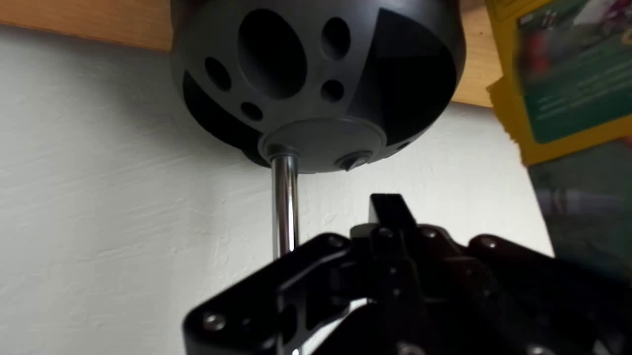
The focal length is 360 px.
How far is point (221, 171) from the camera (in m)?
0.269
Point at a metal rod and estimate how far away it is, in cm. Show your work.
Location: (286, 161)
Endpoints: (272, 207), (298, 207)
Span in pixels = 298 - 272 = 26 px
Actual span ≈ 1.3 cm
Depth = focal length * actual span / span in pixels = 360 * 1.3 / 26 = 18.0 cm
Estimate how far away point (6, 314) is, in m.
0.203
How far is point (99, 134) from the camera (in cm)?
25.1
